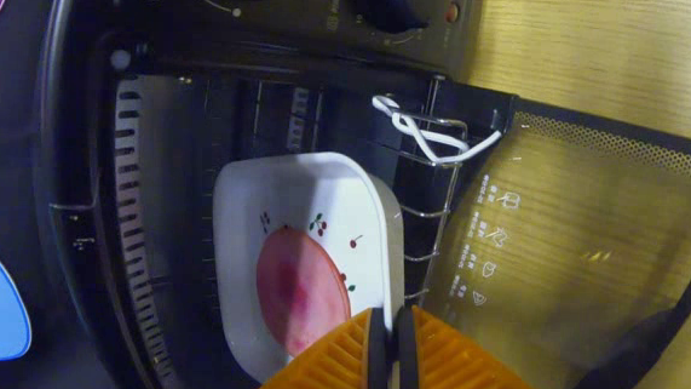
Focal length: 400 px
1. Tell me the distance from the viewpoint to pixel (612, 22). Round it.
roughly 6 in
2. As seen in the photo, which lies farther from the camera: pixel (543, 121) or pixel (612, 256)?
pixel (612, 256)
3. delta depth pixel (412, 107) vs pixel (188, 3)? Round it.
roughly 3 in
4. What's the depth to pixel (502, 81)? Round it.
roughly 8 in
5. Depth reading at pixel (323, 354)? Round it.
roughly 5 in
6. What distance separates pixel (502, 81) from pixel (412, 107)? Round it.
roughly 3 in
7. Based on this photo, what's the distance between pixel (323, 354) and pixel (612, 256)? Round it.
roughly 6 in
